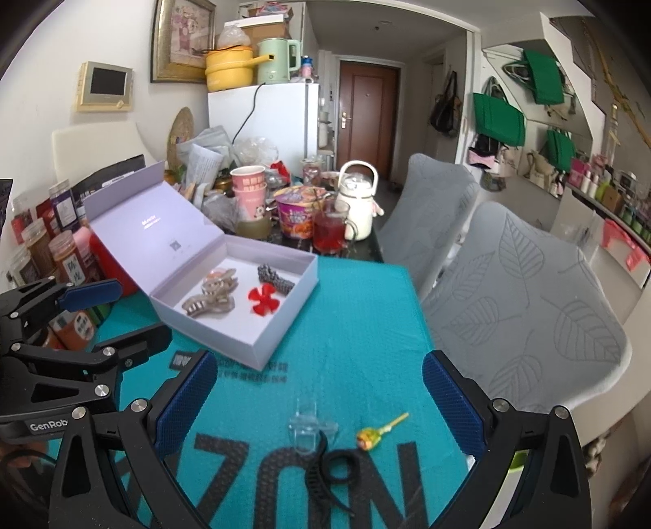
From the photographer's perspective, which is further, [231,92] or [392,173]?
[392,173]

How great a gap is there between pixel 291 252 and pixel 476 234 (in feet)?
1.249

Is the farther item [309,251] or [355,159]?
[355,159]

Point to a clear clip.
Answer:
[309,427]

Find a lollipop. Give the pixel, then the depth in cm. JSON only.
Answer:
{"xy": [372, 436], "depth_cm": 23.4}

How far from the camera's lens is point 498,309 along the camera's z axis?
1.229 feet

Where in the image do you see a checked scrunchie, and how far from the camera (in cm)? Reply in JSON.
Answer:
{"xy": [275, 279], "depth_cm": 44.2}

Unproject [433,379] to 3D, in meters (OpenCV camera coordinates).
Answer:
(0.049, 0.044, 0.094)

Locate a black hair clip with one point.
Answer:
[332,474]

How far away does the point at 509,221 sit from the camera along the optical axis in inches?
15.26

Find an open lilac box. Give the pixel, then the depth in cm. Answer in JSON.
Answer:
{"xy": [285, 326], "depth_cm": 37.5}

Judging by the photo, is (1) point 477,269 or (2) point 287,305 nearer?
(2) point 287,305

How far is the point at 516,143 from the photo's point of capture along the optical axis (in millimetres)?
1178

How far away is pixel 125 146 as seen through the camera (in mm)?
510

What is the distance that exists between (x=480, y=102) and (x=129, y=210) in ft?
6.413

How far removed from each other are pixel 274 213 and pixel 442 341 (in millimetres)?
558

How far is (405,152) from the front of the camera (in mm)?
3123

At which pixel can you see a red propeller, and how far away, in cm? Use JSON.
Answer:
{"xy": [263, 301], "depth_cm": 40.4}

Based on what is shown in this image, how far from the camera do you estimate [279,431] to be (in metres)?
0.257

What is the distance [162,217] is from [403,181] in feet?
11.275

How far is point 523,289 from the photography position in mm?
336

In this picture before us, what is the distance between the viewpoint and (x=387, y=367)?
0.332 m

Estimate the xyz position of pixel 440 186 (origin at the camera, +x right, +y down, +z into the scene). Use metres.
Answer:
(0.402, -0.305, 0.734)
